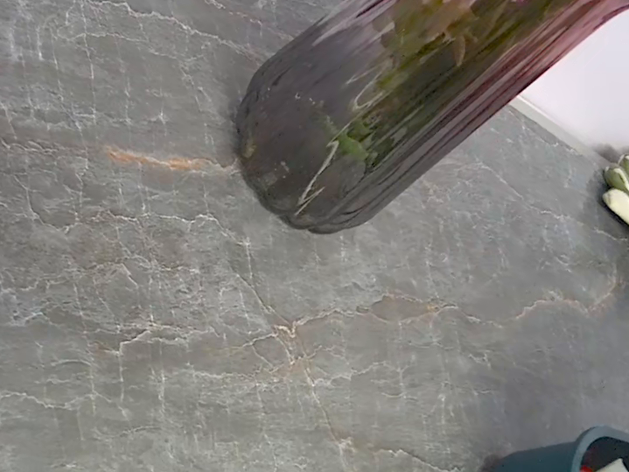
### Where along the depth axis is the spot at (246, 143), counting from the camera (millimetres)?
348mm

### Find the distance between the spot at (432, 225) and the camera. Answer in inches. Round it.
18in

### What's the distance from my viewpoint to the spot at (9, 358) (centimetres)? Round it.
23cm

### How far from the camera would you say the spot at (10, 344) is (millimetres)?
230mm

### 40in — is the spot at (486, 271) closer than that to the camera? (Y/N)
Y

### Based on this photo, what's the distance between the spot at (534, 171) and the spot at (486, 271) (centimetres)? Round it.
13cm

